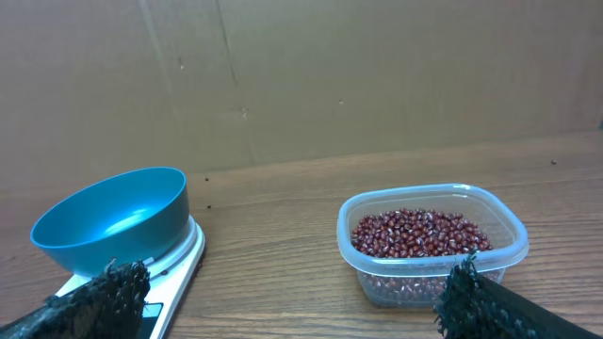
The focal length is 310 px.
(1) Given the gripper's current pointing direction, how far ahead of the fingertips is the blue bowl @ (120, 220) (inches)?
Solution: The fingertips would come level with the blue bowl after a forward move of 11.1 in.
(2) Question for the scene: gripper goes 3 in ahead in its facing direction — is the scale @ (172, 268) still beyond it? Write 1 for yes and 0 for no.
Solution: 1
(3) Operator check: the blue bowl left or right of TCP?
Solution: Horizontally, the blue bowl is offset from the gripper to the left.
(4) Should the TCP slide left or right to align with the scale?
Solution: With respect to the fingers, the scale is located on the left.
